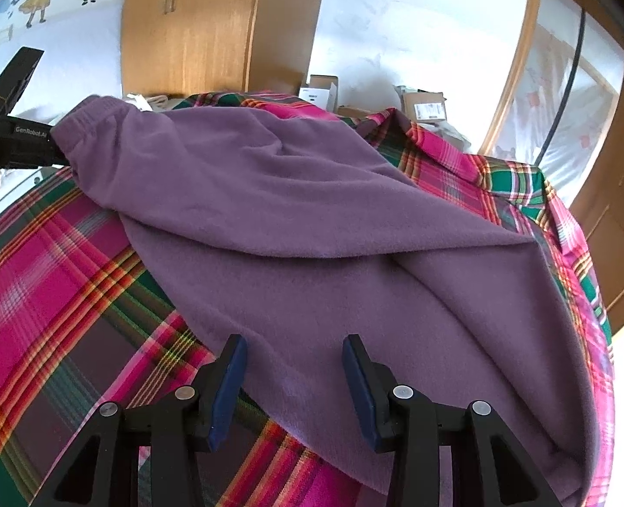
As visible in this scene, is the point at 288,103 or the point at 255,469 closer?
the point at 255,469

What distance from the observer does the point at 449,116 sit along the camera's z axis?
104.9 centimetres

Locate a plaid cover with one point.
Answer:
[38, 285]

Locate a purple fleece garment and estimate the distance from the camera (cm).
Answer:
(298, 216), 16.8 cm

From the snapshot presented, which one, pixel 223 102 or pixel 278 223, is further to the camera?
pixel 223 102

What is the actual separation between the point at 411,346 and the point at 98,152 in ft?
0.854

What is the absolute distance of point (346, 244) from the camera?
0.502 ft

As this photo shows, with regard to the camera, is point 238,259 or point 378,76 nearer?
point 238,259

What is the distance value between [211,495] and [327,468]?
0.052 metres

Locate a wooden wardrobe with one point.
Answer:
(220,29)

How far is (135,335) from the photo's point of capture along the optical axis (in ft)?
0.375

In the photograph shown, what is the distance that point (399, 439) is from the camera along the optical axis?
0.060 metres

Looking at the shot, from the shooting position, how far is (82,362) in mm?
93

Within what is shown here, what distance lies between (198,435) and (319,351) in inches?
2.93

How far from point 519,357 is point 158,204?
0.811 ft

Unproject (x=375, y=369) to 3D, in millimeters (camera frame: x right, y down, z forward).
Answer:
(24, 43, 91)

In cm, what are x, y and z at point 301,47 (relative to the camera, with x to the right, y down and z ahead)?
(-3.5, -97.8, 98.9)

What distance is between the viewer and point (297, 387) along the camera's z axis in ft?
0.357

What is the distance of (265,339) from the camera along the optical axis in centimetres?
12.2

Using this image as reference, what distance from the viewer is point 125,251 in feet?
0.499
